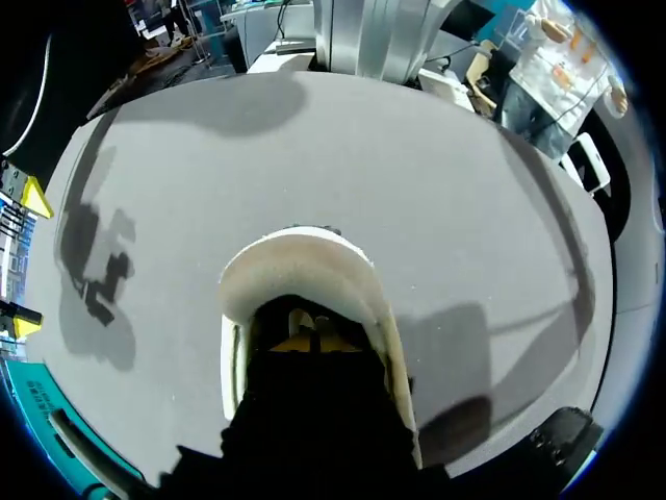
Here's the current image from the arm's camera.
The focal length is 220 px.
If I'm looking through this camera, how far away is the point at 415,311 (cm)?

16.2 cm

If I'm looking through this camera, how far away is the point at 180,191 (cm)?

18.7 cm

If I'm looking through this camera, how far away is the point at 454,244 (cm)?

17.7 cm

